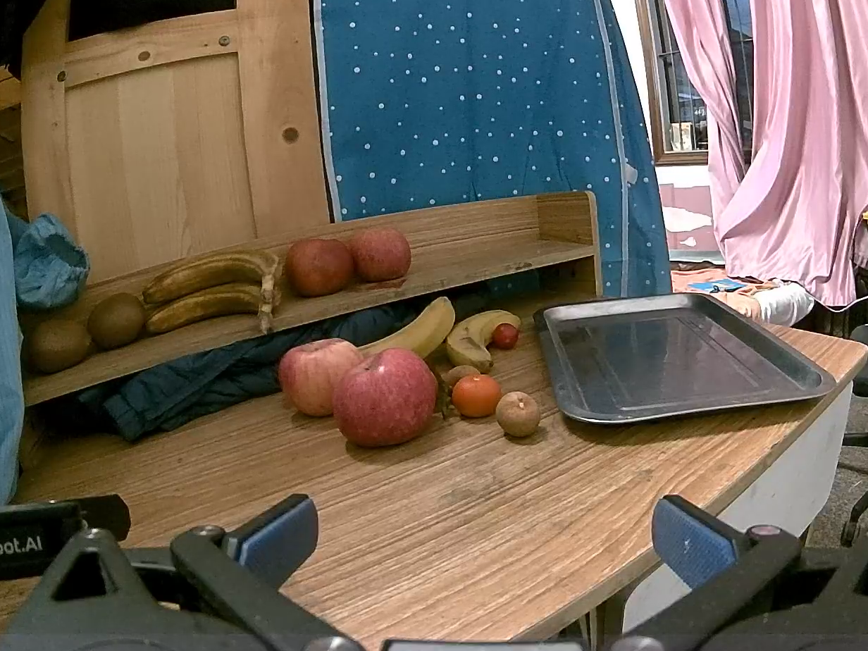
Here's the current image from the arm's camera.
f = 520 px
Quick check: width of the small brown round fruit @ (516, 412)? 1.0 inches or so.
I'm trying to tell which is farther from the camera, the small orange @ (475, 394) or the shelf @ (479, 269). It would be the shelf.
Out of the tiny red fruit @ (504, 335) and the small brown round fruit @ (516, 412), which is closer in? the small brown round fruit
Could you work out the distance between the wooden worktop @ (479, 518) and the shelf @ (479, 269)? It's about 14.2 inches.
